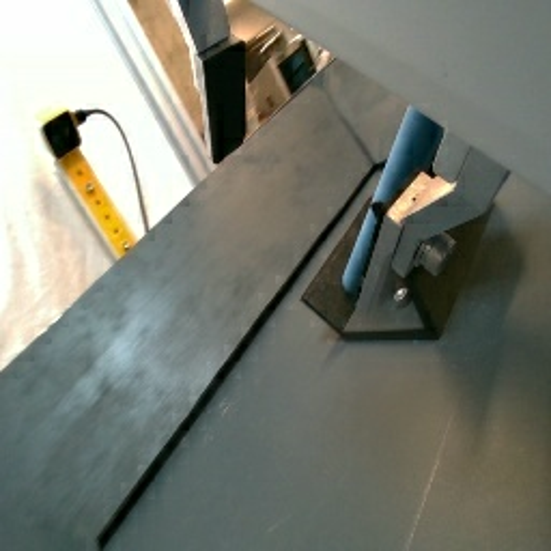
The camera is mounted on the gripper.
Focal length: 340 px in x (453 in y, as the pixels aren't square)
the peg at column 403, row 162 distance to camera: 0.19 m.
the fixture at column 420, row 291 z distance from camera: 0.20 m.
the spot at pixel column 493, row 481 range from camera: 0.13 m.
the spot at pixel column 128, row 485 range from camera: 0.31 m.
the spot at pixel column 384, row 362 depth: 0.22 m.
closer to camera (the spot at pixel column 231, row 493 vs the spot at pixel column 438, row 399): The spot at pixel column 438, row 399.
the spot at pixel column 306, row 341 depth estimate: 0.31 m.
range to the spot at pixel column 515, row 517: 0.12 m.
